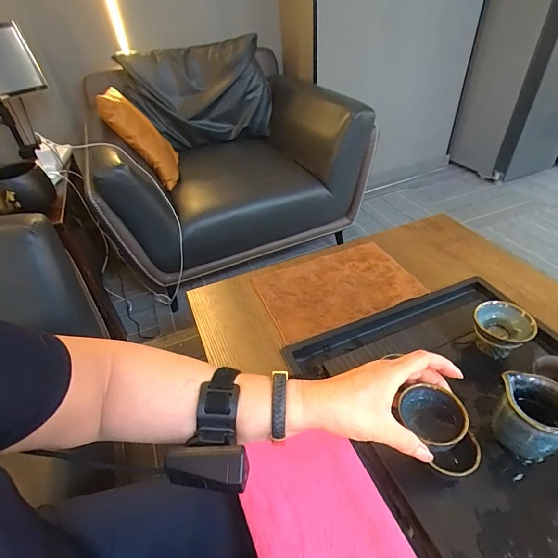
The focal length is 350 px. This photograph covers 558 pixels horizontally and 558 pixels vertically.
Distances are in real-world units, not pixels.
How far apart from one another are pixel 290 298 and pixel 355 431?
0.326m

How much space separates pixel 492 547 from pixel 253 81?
1672 millimetres

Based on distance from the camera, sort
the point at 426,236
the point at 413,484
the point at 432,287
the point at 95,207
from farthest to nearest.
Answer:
1. the point at 95,207
2. the point at 426,236
3. the point at 432,287
4. the point at 413,484

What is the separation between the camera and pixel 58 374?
0.258 metres

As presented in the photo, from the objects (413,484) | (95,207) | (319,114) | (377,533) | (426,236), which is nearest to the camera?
(377,533)

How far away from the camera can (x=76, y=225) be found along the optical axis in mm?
1476

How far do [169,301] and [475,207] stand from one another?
1.566 metres

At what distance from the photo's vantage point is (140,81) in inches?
54.01

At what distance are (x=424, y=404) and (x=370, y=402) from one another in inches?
3.54

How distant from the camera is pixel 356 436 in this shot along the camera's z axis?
31.4 centimetres

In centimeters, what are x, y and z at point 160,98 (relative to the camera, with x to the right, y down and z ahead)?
(-46.9, -71.5, 139.7)

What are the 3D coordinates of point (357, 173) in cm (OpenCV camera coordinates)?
(31.1, -41.8, 139.9)

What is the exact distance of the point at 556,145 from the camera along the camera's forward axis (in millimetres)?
1978

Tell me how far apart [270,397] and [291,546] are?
15.6 cm

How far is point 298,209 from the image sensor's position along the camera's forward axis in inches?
52.01

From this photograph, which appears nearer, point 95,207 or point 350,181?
point 95,207

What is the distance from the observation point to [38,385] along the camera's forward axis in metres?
0.243

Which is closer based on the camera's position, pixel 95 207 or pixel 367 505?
pixel 367 505

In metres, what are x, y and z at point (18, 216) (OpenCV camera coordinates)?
(-0.553, -0.133, 0.747)

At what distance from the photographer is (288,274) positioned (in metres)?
0.667

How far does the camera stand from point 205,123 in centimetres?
149.6

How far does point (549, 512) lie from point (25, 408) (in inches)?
19.29

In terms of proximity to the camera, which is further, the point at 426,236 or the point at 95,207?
the point at 95,207
